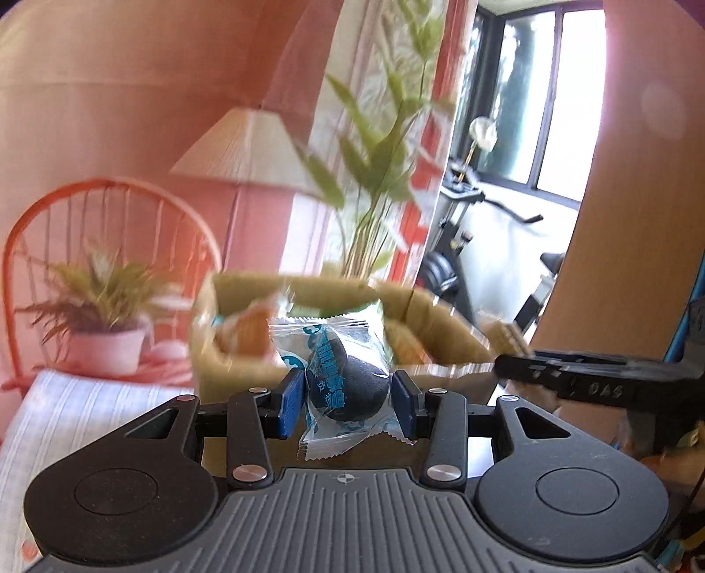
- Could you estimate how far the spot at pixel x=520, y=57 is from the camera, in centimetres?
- About 139.5 centimetres
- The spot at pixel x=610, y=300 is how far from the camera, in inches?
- About 18.7 inches
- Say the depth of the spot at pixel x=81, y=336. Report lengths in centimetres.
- About 40.4 centimetres
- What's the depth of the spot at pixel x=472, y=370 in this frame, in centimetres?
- About 27.8 centimetres
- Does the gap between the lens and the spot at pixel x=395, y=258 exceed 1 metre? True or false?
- False
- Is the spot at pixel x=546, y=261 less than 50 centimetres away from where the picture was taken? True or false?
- False
